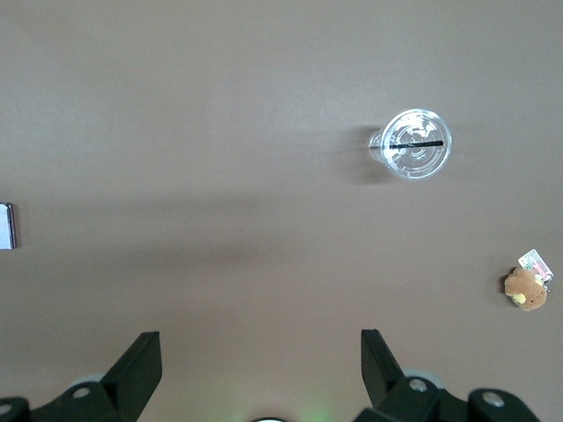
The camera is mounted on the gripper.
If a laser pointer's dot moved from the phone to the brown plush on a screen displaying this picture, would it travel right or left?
Right.
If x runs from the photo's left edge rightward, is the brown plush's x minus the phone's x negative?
No.
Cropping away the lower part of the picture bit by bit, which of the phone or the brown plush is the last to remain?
The phone.
